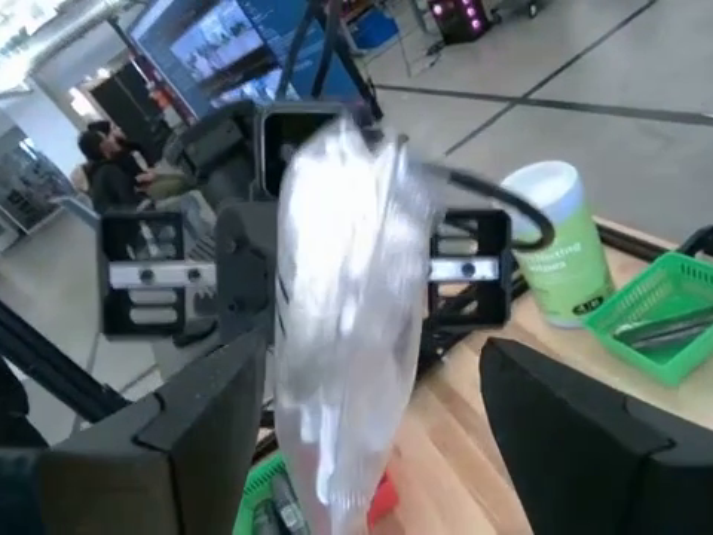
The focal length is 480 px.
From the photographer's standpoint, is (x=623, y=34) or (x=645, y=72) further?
(x=623, y=34)

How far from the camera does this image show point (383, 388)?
116 millimetres

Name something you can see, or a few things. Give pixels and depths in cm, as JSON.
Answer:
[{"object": "blurred bag", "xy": [342, 299], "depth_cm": 11.3}]

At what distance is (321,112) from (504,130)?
313.5cm

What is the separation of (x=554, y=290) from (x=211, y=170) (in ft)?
1.693

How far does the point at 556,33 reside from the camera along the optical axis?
3863mm

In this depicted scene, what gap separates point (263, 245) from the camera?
0.187m

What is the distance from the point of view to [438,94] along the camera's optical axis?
4.150 m

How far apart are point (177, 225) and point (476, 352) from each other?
0.609 m

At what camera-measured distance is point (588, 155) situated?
2484 mm

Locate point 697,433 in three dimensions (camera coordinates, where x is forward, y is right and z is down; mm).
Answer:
(66, 45, 22)

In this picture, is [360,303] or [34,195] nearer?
[360,303]

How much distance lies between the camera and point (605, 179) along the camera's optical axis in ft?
7.506

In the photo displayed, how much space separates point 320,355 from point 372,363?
0.041ft

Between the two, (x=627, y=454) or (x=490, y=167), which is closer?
(x=627, y=454)

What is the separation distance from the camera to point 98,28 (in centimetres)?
462.4

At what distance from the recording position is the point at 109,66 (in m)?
4.632

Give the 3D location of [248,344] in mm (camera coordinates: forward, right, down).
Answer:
(96, -22, 15)
